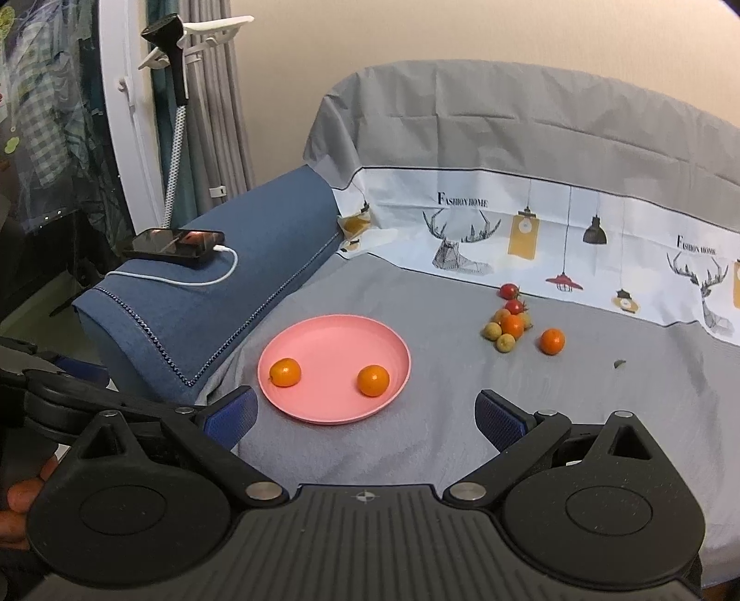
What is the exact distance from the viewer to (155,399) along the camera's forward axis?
354 millimetres

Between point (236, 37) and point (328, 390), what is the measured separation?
3.925 feet

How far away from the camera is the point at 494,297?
0.59 metres

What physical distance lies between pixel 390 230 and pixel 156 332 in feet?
1.91

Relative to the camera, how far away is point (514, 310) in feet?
1.73

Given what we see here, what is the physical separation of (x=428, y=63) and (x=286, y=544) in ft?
2.87

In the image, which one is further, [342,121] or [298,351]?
[342,121]

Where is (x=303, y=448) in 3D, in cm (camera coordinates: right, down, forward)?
(-7.1, 15.6, 36.5)

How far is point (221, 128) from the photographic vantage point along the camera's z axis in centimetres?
93.3

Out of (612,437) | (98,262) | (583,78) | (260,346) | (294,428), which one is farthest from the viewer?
(98,262)

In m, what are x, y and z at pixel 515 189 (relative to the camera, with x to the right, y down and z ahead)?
(0.322, -0.261, 0.673)

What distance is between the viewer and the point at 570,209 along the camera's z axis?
0.65m

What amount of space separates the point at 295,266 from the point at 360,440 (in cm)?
35.4

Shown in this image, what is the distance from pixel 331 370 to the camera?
1.499ft

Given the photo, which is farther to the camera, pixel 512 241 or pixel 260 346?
pixel 512 241

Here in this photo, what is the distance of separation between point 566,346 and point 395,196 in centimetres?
50.8

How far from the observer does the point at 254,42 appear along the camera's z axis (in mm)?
854

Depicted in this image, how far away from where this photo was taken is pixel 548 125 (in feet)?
1.96

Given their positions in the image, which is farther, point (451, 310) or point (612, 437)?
point (451, 310)

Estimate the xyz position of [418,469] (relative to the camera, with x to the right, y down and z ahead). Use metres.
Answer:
(0.055, 0.170, 0.338)

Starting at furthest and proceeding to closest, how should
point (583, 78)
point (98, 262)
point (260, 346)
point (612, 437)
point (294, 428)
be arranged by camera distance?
point (98, 262) > point (583, 78) > point (260, 346) > point (294, 428) > point (612, 437)

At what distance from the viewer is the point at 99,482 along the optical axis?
0.155 feet

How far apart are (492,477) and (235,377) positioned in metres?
0.40
